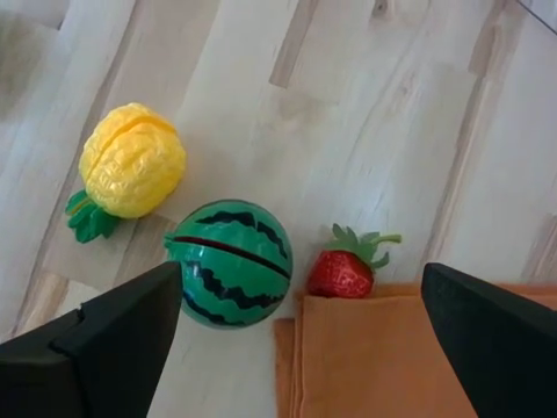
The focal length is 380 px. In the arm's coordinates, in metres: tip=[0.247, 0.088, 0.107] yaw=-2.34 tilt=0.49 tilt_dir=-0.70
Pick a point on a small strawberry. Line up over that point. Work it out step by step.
Small strawberry: pixel (342, 269)
Going straight down, the gripper lands at: (296, 272)
Gap right in the picture ~ 0.023 m
Gap up in the picture ~ 0.002 m
Picture right, in the arm's axes = (cos(yaw), sin(yaw)) = (cos(-2.34), sin(-2.34)) = (-0.696, -0.718)
Picture up, in the arm's axes = (-sin(yaw), cos(yaw)) = (0.718, -0.696)
Move = gap right * picture right + gap up * picture up = 0.023 * (-0.696, -0.718) + 0.002 * (0.718, -0.696) = (-0.015, -0.018) m
Goal = tip + move = (0.247, 0.088) + (-0.015, -0.018) = (0.232, 0.070) m
Distance to move = sqrt((-0.015)**2 + (-0.018)**2) = 0.023 m
Lined up before moving (within 0.02 m)? 0.023 >= 0.02, so no
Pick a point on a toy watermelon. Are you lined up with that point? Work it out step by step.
Toy watermelon: pixel (232, 261)
Going straight down, the gripper lands at: (296, 272)
Gap right in the picture ~ -0.029 m
Gap up in the picture ~ 0.005 m
Picture right, in the arm's axes = (cos(yaw), sin(yaw)) = (cos(-2.34), sin(-2.34)) = (-0.696, -0.718)
Picture up, in the arm's axes = (-sin(yaw), cos(yaw)) = (0.718, -0.696)
Move = gap right * picture right + gap up * picture up = -0.029 * (-0.696, -0.718) + 0.005 * (0.718, -0.696) = (0.024, 0.017) m
Goal = tip + move = (0.247, 0.088) + (0.024, 0.017) = (0.271, 0.105) m
Distance to move = sqrt(0.024**2 + 0.017**2) = 0.029 m
Lined up (within 0.02 m)? 0.029 >= 0.02, so no
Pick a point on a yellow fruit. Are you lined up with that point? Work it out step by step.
Yellow fruit: pixel (134, 163)
Going straight down, the gripper lands at: (296, 272)
Gap right in the picture ~ -0.077 m
Gap up in the picture ~ 0.052 m
Picture right, in the arm's axes = (cos(yaw), sin(yaw)) = (cos(-2.34), sin(-2.34)) = (-0.696, -0.718)
Picture up, in the arm's axes = (-sin(yaw), cos(yaw)) = (0.718, -0.696)
Move = gap right * picture right + gap up * picture up = -0.077 * (-0.696, -0.718) + 0.052 * (0.718, -0.696) = (0.091, 0.019) m
Goal = tip + move = (0.247, 0.088) + (0.091, 0.019) = (0.338, 0.107) m
Distance to move = sqrt(0.091**2 + 0.019**2) = 0.093 m
Lined up (within 0.02 m)? 0.093 >= 0.02, so no
